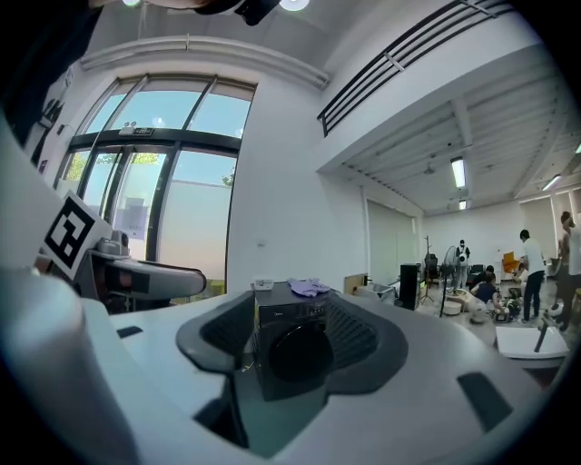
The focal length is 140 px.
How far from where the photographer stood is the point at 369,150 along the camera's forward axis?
5.818 feet

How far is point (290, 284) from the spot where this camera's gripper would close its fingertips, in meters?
1.089

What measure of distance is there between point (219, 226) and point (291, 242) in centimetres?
95.1

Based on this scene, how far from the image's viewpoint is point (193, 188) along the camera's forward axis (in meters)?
1.554

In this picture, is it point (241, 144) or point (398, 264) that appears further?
point (398, 264)

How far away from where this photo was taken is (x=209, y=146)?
1.620m

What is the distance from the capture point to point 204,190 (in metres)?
1.614

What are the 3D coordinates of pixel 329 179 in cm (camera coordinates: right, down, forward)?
(64.7, -81.5, 217.3)

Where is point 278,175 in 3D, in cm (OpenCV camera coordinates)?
(-16.3, -69.6, 175.0)

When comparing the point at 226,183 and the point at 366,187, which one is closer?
the point at 226,183

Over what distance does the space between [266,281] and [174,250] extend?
129.8 centimetres

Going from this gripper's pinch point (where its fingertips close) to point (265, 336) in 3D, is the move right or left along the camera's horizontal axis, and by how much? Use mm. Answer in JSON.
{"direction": "left", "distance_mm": 133}

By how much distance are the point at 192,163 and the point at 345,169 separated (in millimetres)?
2519

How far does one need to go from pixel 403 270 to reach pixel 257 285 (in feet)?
10.700

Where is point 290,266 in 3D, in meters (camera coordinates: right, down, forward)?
(-0.006, 0.481, 1.660)

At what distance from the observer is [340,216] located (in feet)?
7.143

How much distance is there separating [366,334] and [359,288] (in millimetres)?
2444

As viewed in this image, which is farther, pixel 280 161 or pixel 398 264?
pixel 398 264

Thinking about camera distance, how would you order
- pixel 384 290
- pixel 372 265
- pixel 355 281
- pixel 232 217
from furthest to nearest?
pixel 372 265 → pixel 355 281 → pixel 384 290 → pixel 232 217

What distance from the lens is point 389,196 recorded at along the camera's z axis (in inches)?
123.94

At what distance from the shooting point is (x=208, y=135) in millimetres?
1581

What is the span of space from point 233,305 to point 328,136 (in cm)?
234.4

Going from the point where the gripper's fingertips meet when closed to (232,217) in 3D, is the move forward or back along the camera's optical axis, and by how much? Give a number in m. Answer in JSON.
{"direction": "forward", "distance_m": 1.331}

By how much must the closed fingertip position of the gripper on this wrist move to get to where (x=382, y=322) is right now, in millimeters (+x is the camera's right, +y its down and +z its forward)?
(49, -10, -59)

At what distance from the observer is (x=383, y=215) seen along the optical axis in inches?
124.02

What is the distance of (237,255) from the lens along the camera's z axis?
1.409 meters

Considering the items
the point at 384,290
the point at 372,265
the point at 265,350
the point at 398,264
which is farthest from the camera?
the point at 398,264
